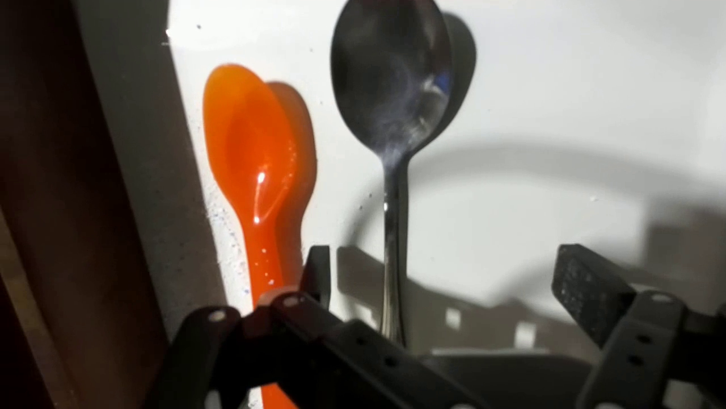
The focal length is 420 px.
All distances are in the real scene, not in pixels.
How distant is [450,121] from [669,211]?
8.7 centimetres

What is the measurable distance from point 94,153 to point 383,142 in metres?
0.105

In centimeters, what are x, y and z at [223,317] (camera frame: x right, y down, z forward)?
(-3.6, 2.8, 10.6)

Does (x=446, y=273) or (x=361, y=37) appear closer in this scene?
(x=361, y=37)

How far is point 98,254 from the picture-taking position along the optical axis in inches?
5.94

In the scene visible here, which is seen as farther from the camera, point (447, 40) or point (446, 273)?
point (446, 273)

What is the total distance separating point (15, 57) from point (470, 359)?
0.496ft

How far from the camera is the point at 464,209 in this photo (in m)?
0.160

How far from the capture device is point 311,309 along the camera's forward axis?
112 millimetres

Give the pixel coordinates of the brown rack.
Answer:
[84,227]

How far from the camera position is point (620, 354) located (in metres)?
0.086

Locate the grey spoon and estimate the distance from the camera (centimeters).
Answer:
(391, 74), 14.0 centimeters

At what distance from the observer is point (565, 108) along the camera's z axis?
14.4 centimetres

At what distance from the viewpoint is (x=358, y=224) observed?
165 mm

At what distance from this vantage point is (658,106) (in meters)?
0.141

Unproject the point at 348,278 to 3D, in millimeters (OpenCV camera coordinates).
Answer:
(-7, 30, 174)

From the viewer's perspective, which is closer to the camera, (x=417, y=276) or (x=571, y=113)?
(x=571, y=113)

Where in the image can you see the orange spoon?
(244, 142)

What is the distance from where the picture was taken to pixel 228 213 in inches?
6.64

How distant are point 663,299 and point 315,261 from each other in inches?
4.02
